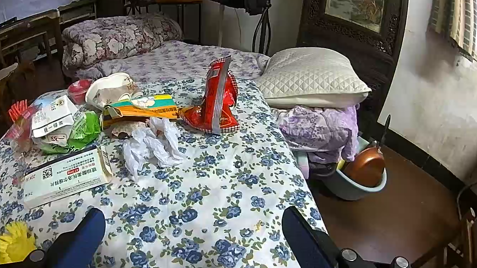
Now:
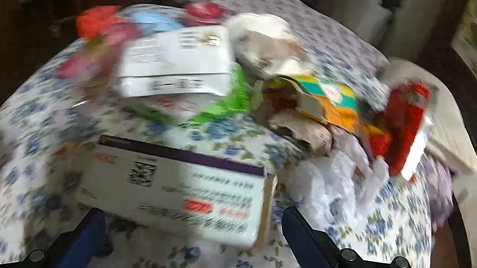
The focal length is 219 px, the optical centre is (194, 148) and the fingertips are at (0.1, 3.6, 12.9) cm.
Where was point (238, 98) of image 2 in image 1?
[94, 127]
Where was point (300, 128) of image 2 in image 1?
[128, 129]
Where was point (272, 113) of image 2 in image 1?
[113, 127]
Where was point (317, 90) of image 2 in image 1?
[123, 104]
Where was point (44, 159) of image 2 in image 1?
[5, 190]
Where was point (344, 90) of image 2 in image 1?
[159, 97]
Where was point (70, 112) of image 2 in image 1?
[15, 165]
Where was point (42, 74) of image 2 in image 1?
out of view
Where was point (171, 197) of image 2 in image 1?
[61, 174]
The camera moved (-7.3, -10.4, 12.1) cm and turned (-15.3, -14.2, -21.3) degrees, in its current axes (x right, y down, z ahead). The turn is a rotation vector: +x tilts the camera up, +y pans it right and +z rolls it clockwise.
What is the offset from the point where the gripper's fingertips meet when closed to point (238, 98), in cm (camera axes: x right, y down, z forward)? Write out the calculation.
In image 1: (94, 127)
Lens distortion: too large to triangulate
Depth by eye ≈ 16.5 cm
Right of the camera ≈ 3.4 cm
Down from the camera ≈ -3.9 cm
From the fingertips = (right, down, depth) - fingertips = (3.4, -3.9, 16.5) - (0.1, 3.6, 12.9) = (3.3, -7.5, 3.6) cm
Would the fingertips close on that exact spot? no
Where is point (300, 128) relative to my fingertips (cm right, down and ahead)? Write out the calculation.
In image 1: (128, 129)
Lens distortion: too large to triangulate
Depth by eye ≈ 15.2 cm
Right of the camera ≈ 8.0 cm
Down from the camera ≈ -1.5 cm
From the fingertips = (right, down, depth) - fingertips = (8.0, -1.5, 15.2) - (0.1, 3.6, 12.9) = (7.9, -5.1, 2.3) cm
Would the fingertips close on that exact spot? no
